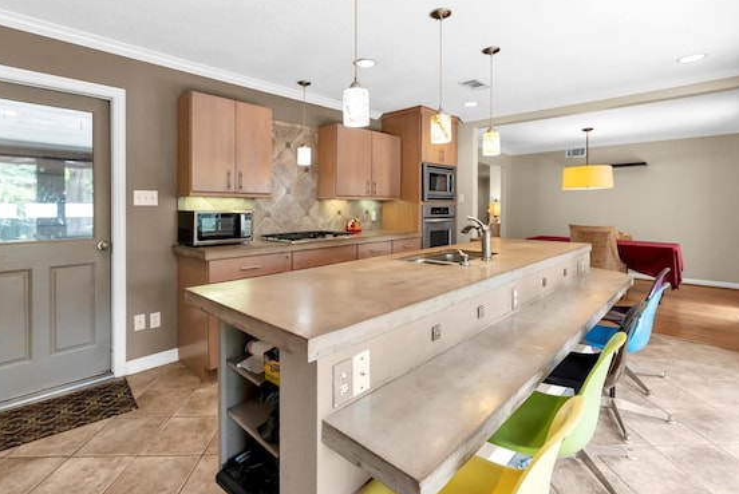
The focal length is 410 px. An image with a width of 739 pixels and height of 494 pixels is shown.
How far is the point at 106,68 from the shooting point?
2981 mm

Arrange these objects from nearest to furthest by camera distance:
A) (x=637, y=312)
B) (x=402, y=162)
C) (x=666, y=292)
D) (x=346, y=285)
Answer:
(x=346, y=285), (x=637, y=312), (x=402, y=162), (x=666, y=292)

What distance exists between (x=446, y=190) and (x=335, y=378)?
4341 millimetres

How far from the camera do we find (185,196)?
3.32 m

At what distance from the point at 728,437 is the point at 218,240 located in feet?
11.5

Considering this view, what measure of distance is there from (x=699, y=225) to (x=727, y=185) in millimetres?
717

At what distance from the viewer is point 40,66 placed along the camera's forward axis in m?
2.70

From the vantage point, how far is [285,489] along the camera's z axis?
1154 millimetres

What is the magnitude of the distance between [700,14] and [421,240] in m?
2.99

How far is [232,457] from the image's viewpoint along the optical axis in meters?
1.59

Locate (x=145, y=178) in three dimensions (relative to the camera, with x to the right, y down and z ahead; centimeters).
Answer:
(-172, -52, 319)

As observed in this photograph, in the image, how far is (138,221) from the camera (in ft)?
10.4

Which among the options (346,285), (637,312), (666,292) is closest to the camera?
(346,285)

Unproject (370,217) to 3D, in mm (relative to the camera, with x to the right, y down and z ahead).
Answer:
(9, -363, 5114)

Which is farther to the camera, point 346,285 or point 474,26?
point 474,26

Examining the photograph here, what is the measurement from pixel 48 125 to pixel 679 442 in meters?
4.29

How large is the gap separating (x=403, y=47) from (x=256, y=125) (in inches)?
54.1

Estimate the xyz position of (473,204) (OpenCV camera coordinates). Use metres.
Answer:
(1.36, -0.56, 5.43)

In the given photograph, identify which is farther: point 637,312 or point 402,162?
point 402,162

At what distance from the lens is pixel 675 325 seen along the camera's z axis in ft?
14.3

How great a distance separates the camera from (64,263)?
287 cm

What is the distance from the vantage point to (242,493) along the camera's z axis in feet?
4.71

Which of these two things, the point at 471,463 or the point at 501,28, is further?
the point at 501,28
